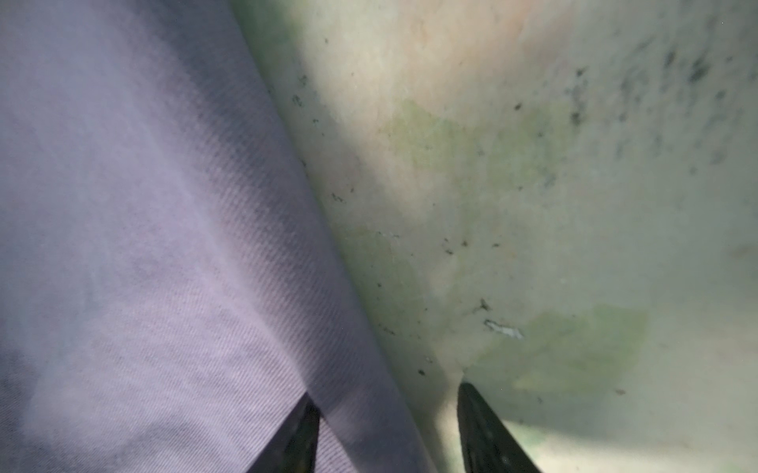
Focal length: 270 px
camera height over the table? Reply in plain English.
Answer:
The camera is 8.4 cm above the table.
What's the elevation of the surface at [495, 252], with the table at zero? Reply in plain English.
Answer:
Measured up from the table, the surface at [495, 252] is at 0.0 cm.
